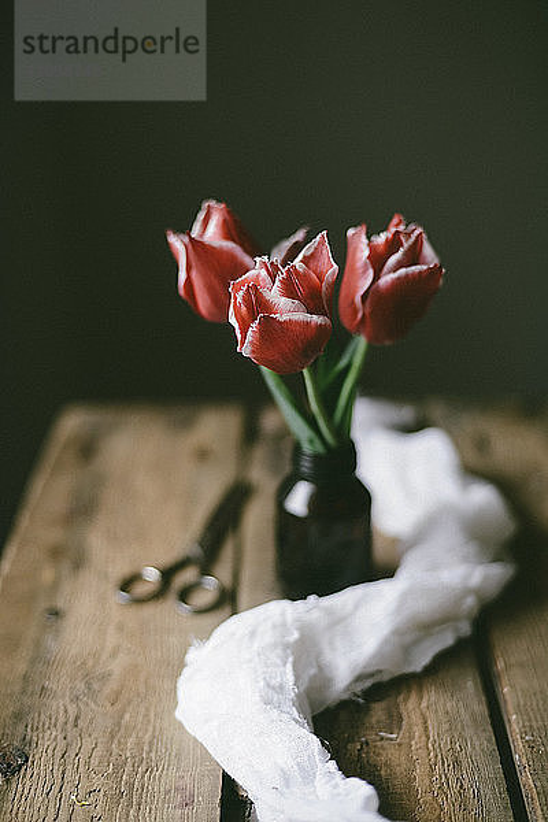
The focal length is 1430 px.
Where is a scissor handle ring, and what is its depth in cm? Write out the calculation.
Location: (143, 577)
Opposite edges: (118, 598), (165, 576)
Size in the image = √((165 − 118)² + (598 − 576)²) = 52 px
Physical size ≈ 3.3 cm
Distance = focal length × physical size / size in the image = 1430 × 3.3 / 52 = 90.8 cm
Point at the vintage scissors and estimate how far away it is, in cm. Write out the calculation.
Location: (195, 558)
Opposite edges: (129, 603), (250, 485)
Size in the image = √((250 − 129)² + (603 − 485)²) = 169 px
Physical size ≈ 10.8 cm
Distance = focal length × physical size / size in the image = 1430 × 10.8 / 169 = 91.4 cm
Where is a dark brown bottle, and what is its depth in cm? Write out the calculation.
Location: (322, 525)
Opposite edges: (318, 593), (328, 452)
Size in the image = √((328 − 318)² + (593 − 452)²) = 141 px
Physical size ≈ 8.4 cm
Distance = focal length × physical size / size in the image = 1430 × 8.4 / 141 = 85.2 cm
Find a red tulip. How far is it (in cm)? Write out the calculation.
Location: (285, 308)
Opposite edges: (259, 365), (324, 232)
Size in the image = √((324 − 259)² + (365 − 232)²) = 148 px
Physical size ≈ 7.8 cm
Distance = focal length × physical size / size in the image = 1430 × 7.8 / 148 = 75.4 cm
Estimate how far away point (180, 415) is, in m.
1.171
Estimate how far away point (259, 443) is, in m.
1.117
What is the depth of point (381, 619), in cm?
82.4
